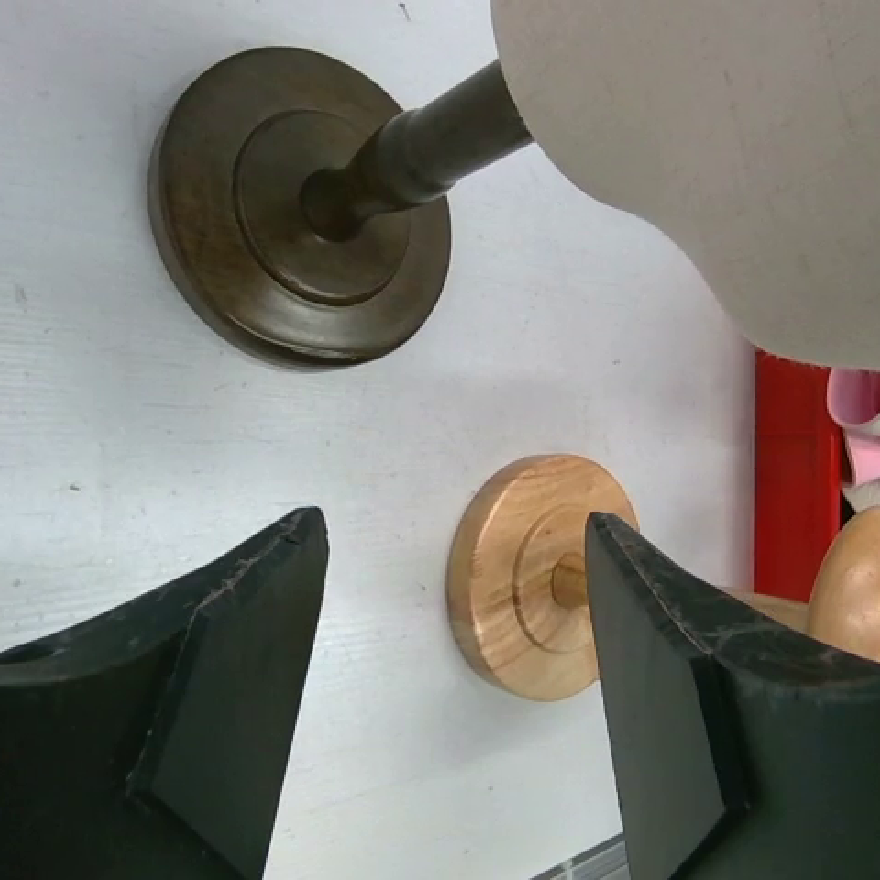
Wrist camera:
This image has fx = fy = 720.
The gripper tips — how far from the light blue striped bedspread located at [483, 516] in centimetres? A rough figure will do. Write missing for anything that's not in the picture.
missing

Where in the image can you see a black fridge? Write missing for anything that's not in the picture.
missing

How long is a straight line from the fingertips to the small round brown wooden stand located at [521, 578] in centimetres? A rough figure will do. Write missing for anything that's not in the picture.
Distance from the fingertips to the small round brown wooden stand located at [521, 578]: 29cm.

